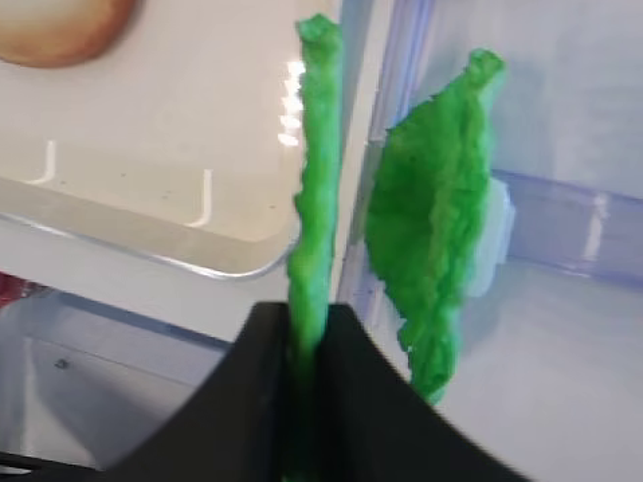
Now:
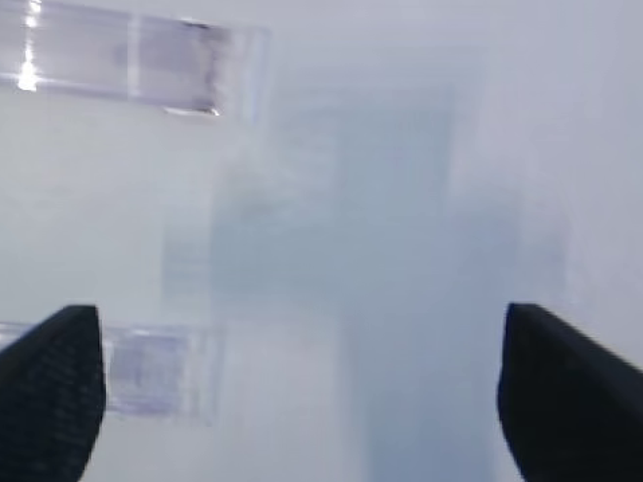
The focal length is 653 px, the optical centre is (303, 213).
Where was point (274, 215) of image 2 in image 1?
out of view
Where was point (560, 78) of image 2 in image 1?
out of view
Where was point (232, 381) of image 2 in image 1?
out of view
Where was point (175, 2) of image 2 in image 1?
out of view
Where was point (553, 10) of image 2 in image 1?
out of view
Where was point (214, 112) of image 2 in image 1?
out of view
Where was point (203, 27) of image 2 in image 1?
out of view
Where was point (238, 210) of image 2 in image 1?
out of view
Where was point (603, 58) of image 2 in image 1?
out of view
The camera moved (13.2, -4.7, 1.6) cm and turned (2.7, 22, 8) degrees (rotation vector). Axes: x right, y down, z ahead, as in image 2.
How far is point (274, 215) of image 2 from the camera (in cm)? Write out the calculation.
Match in image 1: out of view, so can't triangulate
Depth ≈ 26.4 cm
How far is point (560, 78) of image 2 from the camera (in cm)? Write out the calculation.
Match in image 1: out of view, so can't triangulate
Depth ≈ 27.3 cm
